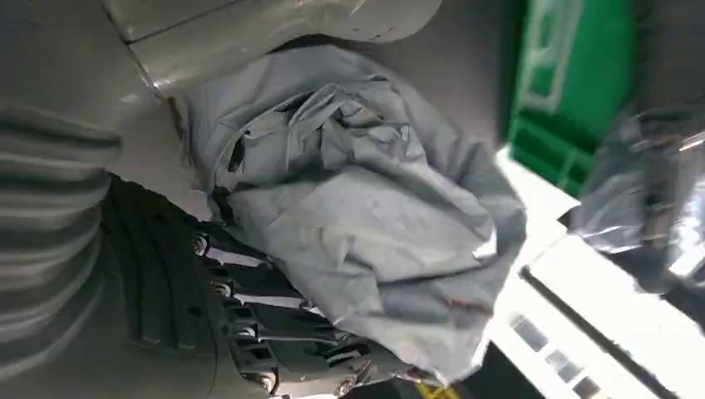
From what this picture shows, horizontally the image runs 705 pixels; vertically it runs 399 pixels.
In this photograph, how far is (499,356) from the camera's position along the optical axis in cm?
32.9
